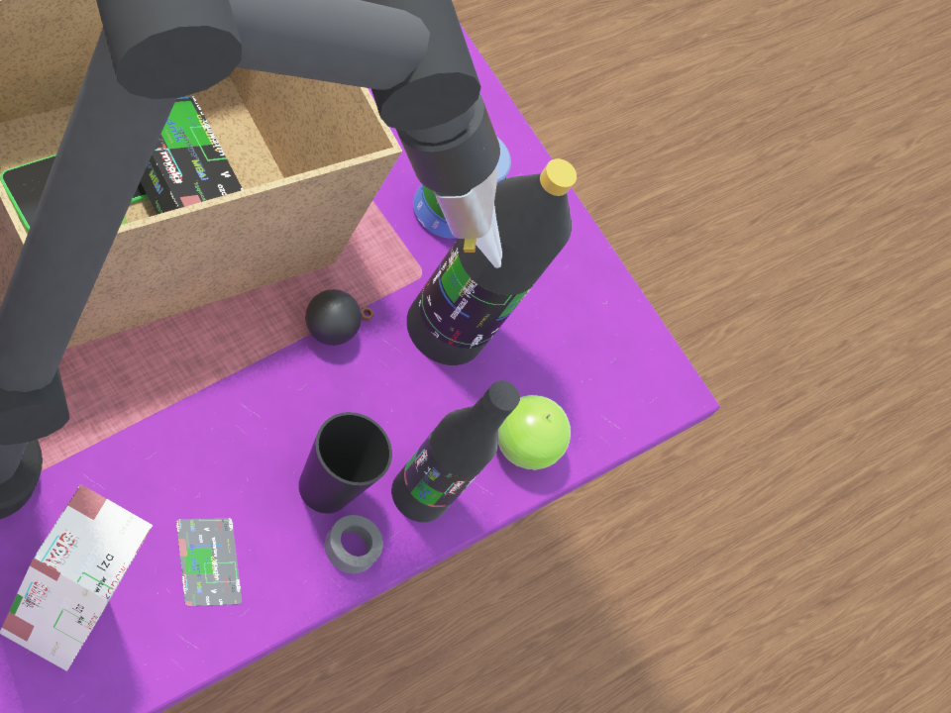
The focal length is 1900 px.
Distance of pixel <558, 604> from the lens?
approximately 8.9 feet
Distance of the ball at <333, 317> from the lens?
approximately 6.2 feet
Distance of the bottle at <482, 289> from the lens?
approximately 6.1 feet
Distance of pixel <519, 428> from the lens?
approximately 6.3 feet
Distance of pixel <455, 265> from the lens?
approximately 6.1 feet
